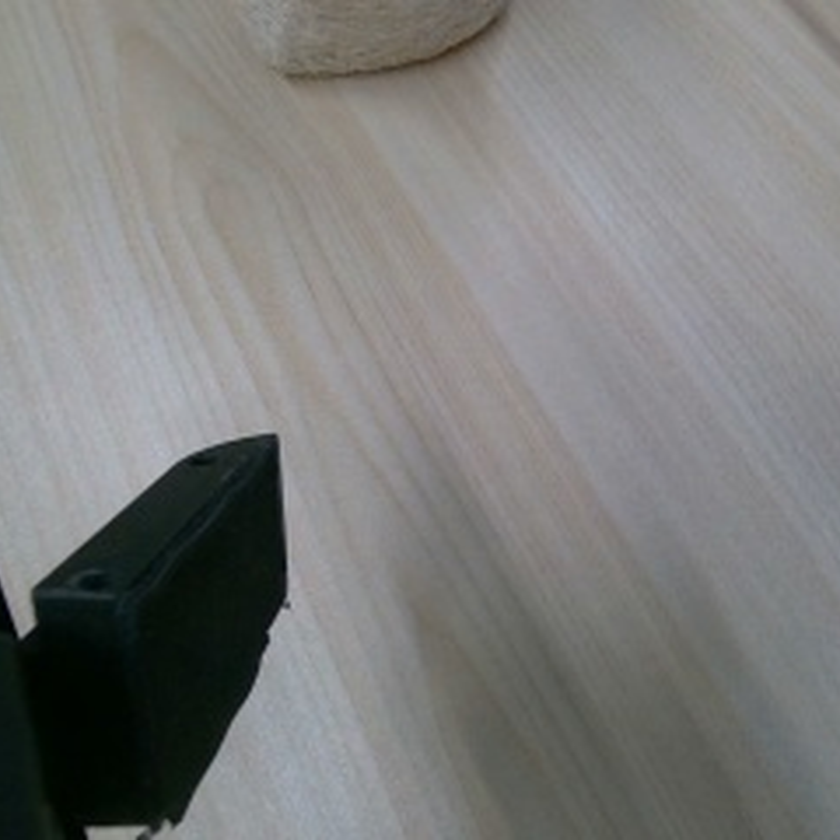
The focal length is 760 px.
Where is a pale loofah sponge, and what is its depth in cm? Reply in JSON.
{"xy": [323, 36], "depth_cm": 16.5}
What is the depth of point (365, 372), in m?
0.152
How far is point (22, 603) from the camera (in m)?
0.141
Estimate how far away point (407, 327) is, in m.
0.155
